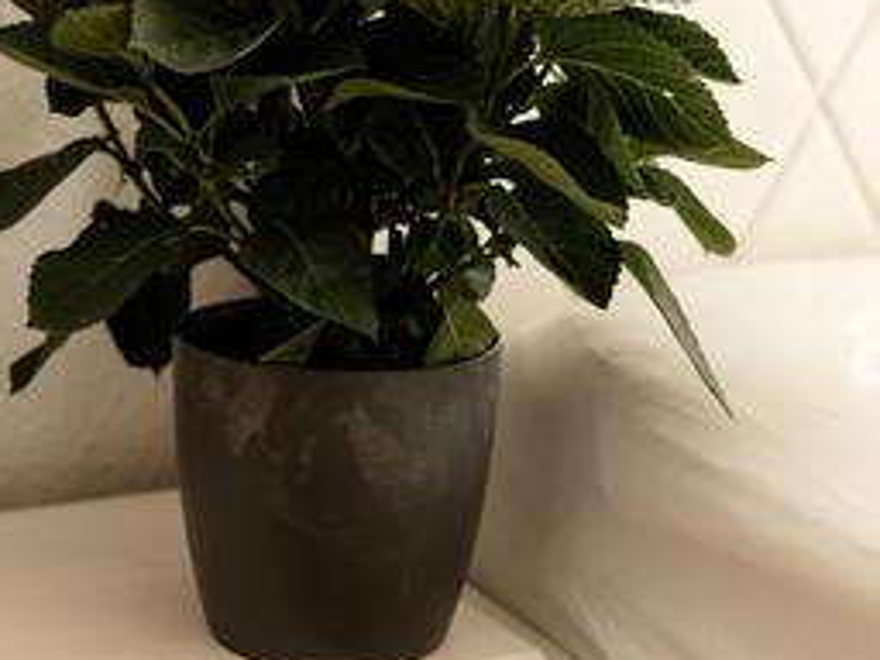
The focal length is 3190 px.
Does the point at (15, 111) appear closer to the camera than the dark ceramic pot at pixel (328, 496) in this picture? nope
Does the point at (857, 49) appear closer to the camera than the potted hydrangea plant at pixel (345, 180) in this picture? nope
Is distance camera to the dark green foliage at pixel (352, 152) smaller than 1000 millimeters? nope
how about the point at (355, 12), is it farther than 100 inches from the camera nope
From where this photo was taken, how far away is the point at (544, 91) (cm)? Looks like 149 centimeters.
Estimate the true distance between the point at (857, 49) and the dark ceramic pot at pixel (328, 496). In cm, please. Around 56 centimeters.
